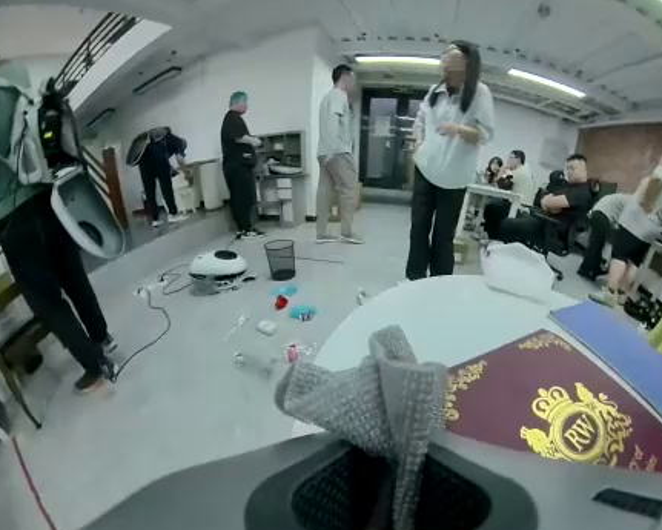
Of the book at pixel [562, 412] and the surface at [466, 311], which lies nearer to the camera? book at pixel [562, 412]
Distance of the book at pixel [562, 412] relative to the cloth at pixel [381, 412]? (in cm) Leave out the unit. 12.2
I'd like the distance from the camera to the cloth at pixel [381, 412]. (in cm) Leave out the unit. 6.9
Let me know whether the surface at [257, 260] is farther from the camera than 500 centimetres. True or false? False
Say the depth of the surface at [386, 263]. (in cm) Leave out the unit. 206.9
